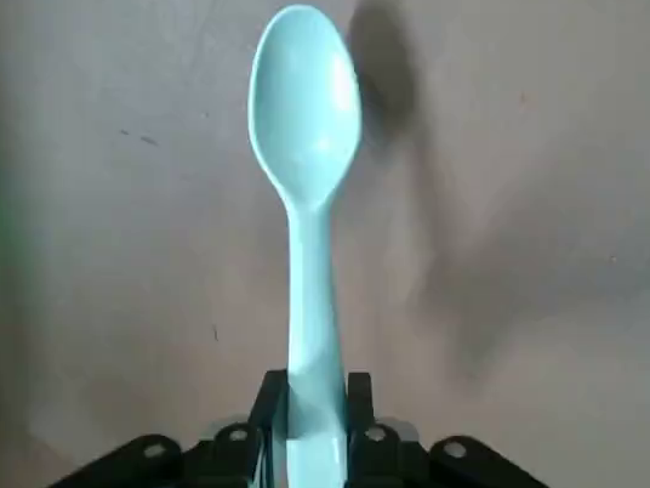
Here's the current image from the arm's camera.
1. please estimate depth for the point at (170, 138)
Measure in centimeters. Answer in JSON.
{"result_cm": 18.5}
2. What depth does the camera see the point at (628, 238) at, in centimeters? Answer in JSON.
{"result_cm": 13.8}
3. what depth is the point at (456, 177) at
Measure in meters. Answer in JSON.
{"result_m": 0.149}
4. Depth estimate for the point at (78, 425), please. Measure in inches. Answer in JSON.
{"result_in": 13.7}
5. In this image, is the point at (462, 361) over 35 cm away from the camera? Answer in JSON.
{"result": false}
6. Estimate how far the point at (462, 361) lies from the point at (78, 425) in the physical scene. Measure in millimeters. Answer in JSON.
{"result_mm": 295}
